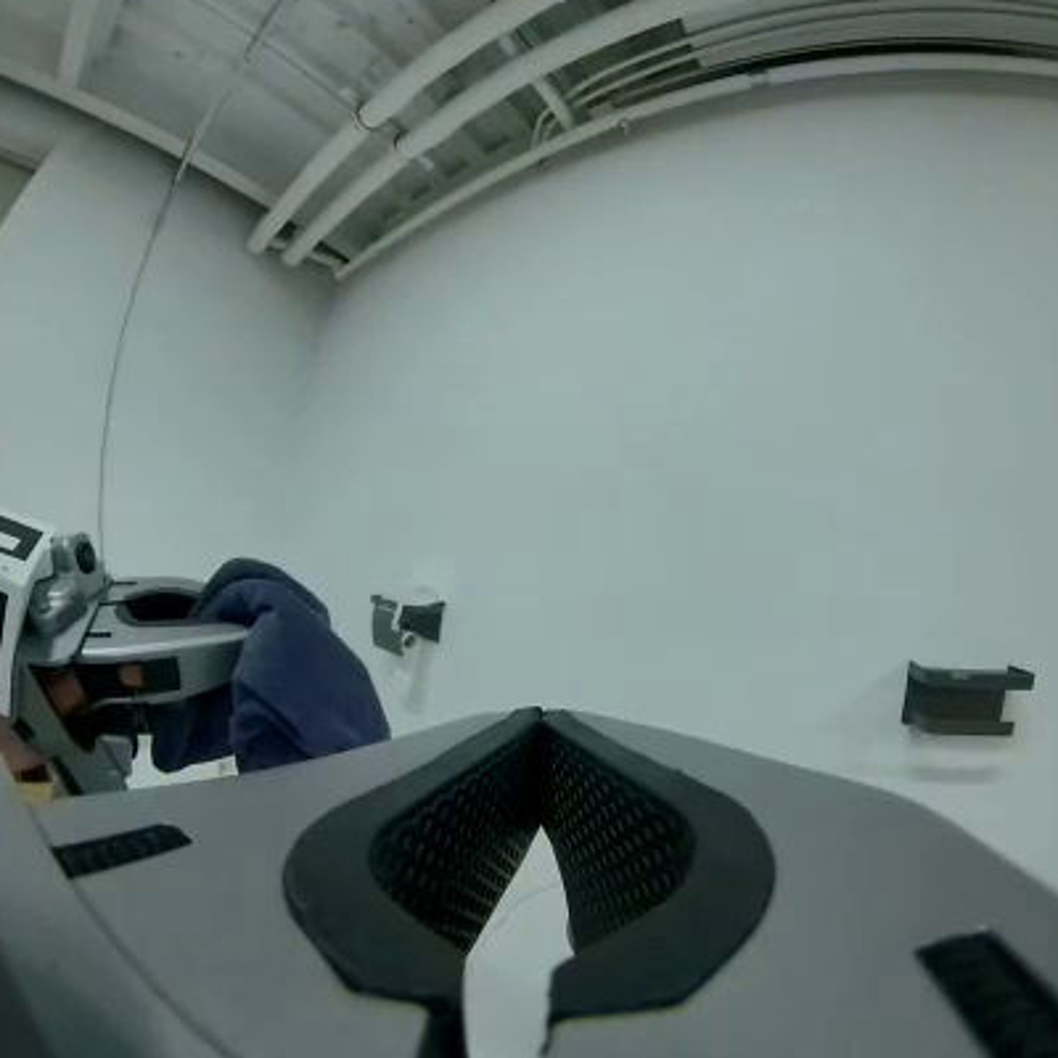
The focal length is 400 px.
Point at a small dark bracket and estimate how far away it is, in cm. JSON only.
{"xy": [395, 625], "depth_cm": 89.6}
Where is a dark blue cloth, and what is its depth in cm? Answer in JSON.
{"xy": [302, 696], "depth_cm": 15.5}
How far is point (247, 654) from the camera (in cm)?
15.6
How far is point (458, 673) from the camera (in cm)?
89.7
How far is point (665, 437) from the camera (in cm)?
74.0
